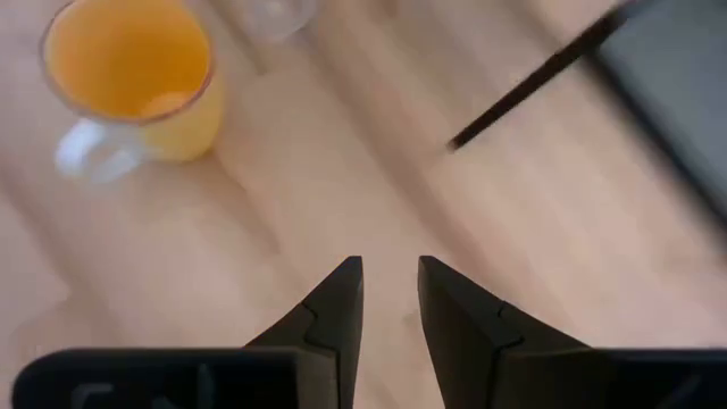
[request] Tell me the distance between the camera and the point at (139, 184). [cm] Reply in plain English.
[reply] 28.6 cm.
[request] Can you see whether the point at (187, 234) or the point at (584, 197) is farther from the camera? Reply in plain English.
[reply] The point at (584, 197), by depth.
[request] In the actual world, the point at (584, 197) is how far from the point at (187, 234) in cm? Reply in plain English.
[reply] Estimated: 37.5 cm.
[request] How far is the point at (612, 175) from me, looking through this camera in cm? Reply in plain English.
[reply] I'd estimate 39.2 cm.
